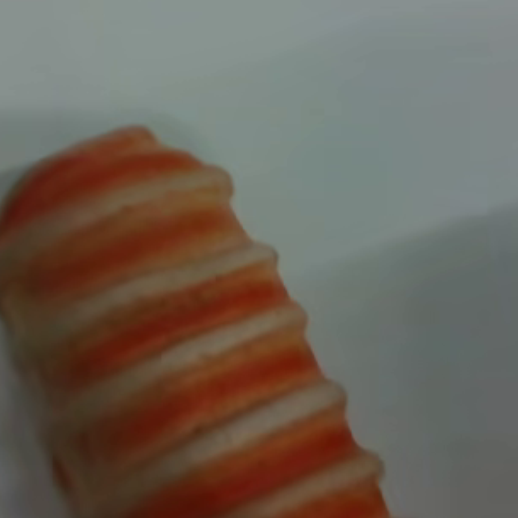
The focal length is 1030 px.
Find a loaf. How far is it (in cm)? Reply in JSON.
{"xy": [179, 376], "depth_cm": 20.9}
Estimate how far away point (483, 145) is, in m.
0.286
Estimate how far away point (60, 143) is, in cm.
27.4
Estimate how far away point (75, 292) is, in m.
0.218
